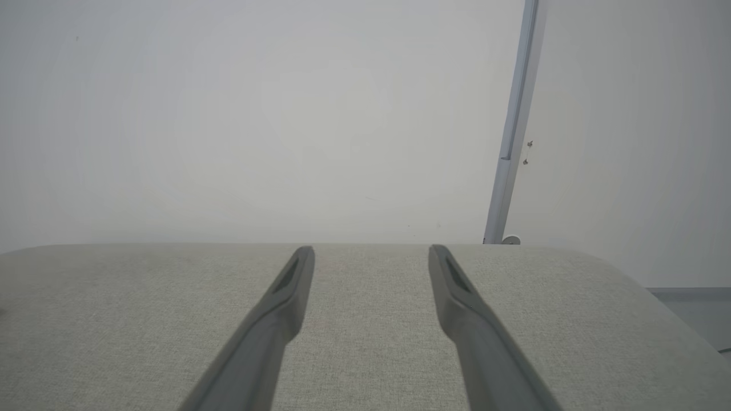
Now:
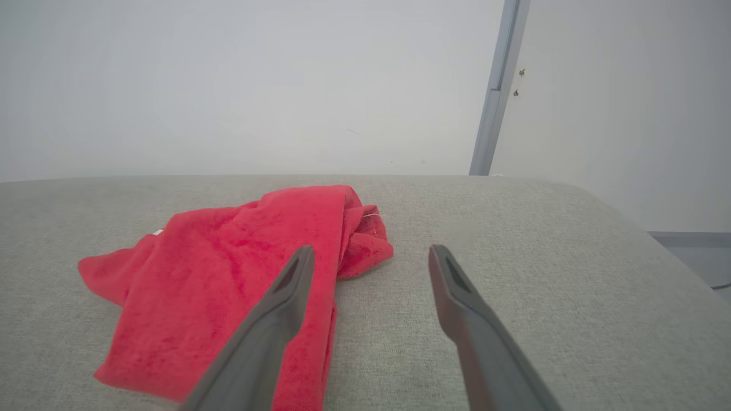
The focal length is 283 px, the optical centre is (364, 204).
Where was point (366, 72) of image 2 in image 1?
[385, 150]
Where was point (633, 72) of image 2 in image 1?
[637, 140]
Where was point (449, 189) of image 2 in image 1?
[468, 265]
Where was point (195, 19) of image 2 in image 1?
[236, 109]
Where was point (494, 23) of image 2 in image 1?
[500, 105]
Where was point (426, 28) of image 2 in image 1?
[439, 113]
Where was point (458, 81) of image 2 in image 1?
[470, 155]
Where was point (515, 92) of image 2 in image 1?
[524, 161]
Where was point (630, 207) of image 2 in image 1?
[651, 266]
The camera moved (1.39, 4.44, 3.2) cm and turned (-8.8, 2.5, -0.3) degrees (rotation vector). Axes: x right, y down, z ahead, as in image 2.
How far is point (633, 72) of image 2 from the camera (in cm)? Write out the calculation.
In image 1: (637, 140)
Lens distortion: too large to triangulate
Estimated depth ~ 53.0 cm
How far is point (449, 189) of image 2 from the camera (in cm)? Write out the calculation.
In image 1: (468, 265)
Lens distortion: small
Corrected for the turn = (468, 265) rotated by (8.8, -2.5, 0.3) degrees = (452, 221)
Disparity in y = 221 - 189 = 32 px
Pixels from centre = 221 - 204 = 17 px
Depth = (focal length * move down - pixels from centre * move ahead) / disparity = (283 * 4.44 - 17 * 3.2) / 32 = (1256.52 - 54.4) / 32 = 1202.12 / 32 = 37.6 cm
